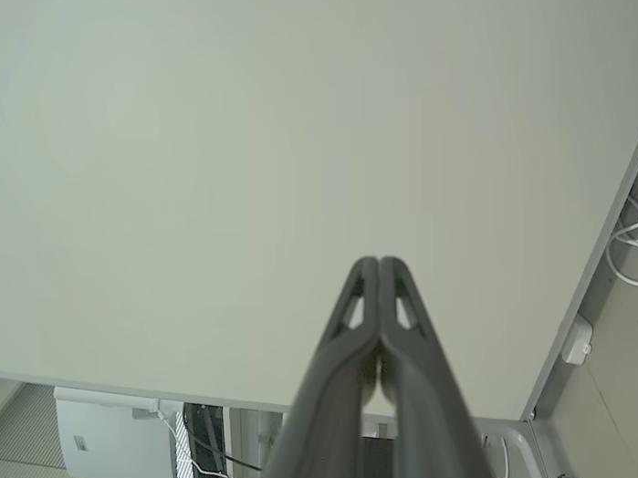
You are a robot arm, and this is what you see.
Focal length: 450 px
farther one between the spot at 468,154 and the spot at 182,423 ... spot at 182,423
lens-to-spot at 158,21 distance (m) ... 0.648
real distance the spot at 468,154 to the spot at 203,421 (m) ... 0.912
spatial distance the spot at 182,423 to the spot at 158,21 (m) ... 0.912
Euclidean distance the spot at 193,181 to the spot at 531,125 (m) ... 0.544
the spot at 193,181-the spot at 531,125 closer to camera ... spot at 531,125
